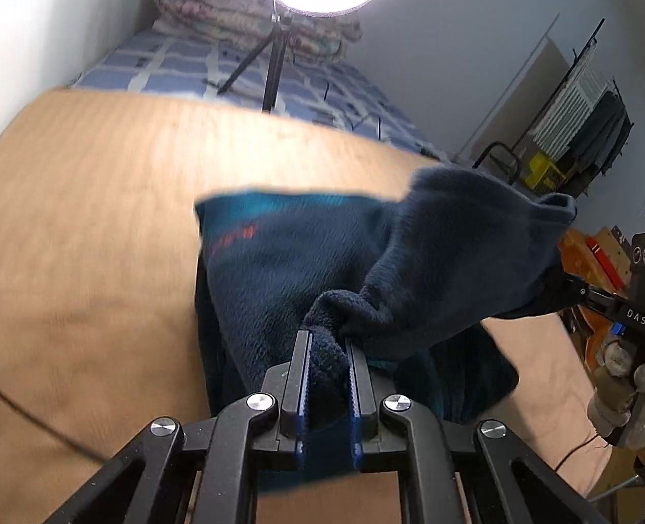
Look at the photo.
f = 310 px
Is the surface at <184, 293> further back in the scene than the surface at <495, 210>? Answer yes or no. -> Yes
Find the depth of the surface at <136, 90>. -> About 0.418 metres
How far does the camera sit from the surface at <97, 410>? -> About 0.143 metres
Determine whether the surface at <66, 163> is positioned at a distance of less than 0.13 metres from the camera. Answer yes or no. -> No
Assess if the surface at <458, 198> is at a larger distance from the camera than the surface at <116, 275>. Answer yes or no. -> No
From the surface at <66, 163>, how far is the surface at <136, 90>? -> About 0.259 metres
